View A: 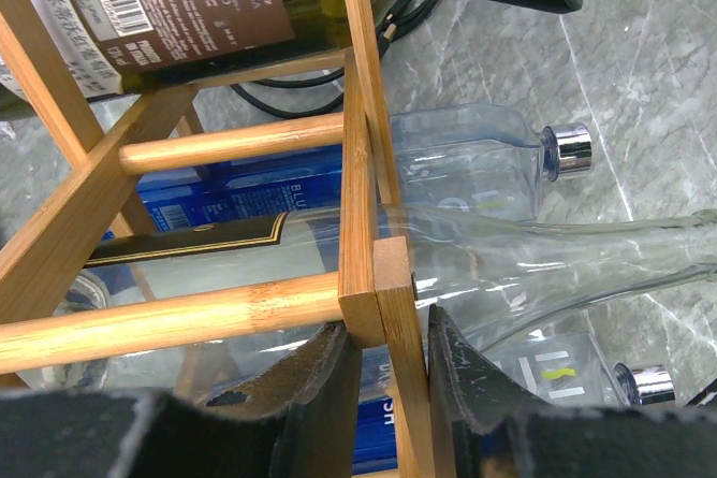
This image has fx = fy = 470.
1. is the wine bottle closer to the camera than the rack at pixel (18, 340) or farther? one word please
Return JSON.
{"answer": "farther"}
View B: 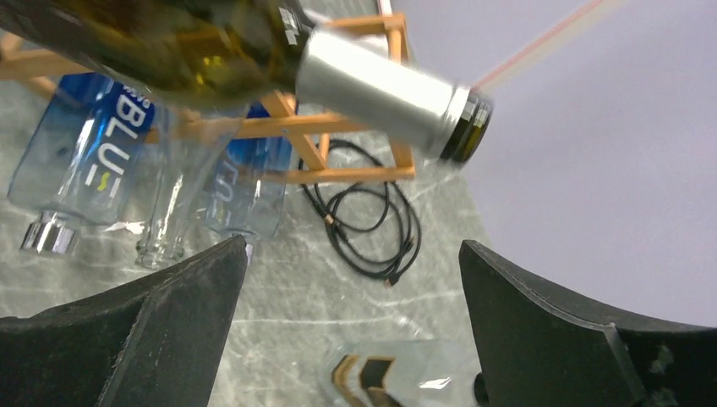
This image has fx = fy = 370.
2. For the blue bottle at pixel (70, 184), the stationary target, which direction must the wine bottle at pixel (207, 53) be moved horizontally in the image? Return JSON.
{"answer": "left"}
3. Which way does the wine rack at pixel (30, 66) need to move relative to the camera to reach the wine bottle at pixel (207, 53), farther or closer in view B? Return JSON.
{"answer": "closer"}
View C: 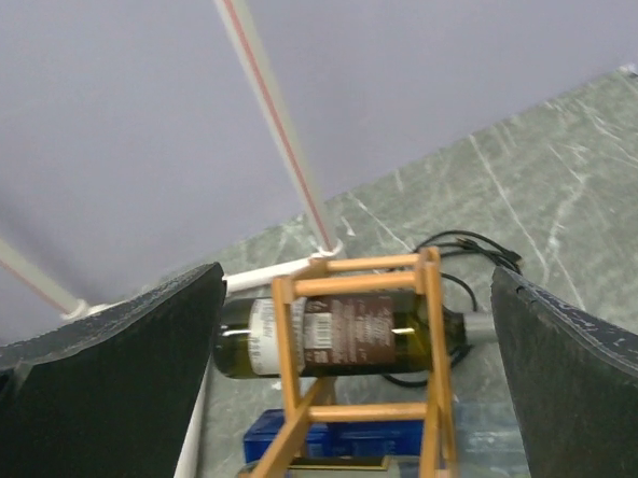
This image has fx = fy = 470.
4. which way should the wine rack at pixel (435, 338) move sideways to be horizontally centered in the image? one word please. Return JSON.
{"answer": "left"}
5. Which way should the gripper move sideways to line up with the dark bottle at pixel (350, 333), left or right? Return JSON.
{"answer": "left"}
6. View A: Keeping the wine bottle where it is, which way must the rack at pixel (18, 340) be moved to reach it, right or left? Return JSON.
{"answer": "right"}
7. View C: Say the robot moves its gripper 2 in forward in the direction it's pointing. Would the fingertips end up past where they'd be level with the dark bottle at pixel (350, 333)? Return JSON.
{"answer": false}
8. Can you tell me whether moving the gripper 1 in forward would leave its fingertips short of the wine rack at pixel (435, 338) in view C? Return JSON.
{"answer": true}
